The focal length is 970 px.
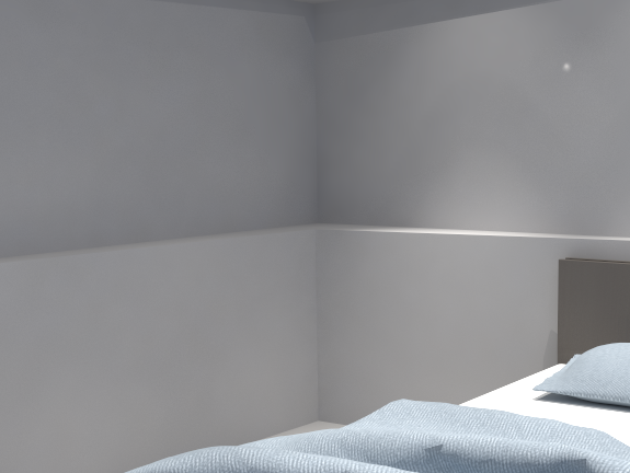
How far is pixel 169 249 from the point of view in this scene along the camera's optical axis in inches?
156

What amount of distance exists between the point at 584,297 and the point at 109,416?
6.15 ft

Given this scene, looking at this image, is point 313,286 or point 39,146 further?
point 313,286

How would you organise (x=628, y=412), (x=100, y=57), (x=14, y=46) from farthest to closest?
(x=100, y=57) > (x=14, y=46) > (x=628, y=412)

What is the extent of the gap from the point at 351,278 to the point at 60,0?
1734 mm

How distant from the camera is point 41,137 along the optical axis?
370cm

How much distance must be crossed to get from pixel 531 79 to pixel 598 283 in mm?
934

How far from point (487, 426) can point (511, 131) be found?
1726mm

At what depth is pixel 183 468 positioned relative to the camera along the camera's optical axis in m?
2.30

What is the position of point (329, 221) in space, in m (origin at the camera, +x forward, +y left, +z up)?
(4.86, -0.07, 0.07)

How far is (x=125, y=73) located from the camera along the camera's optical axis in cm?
397

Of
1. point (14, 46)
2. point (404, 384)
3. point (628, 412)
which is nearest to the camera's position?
point (628, 412)

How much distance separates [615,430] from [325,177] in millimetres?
2313

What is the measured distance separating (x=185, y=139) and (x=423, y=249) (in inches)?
44.6

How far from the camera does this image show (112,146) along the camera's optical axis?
3.94 m

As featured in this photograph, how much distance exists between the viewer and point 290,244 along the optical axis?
444 cm

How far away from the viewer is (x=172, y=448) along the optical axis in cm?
403

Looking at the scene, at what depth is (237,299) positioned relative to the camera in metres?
4.23

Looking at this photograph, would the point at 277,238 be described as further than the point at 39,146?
Yes

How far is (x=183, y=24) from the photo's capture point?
13.7 feet

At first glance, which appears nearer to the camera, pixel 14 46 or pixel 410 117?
pixel 14 46

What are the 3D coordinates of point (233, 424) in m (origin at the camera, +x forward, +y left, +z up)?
(4.26, 0.34, -0.80)

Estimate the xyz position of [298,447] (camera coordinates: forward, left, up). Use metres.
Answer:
(2.58, 0.04, -0.55)
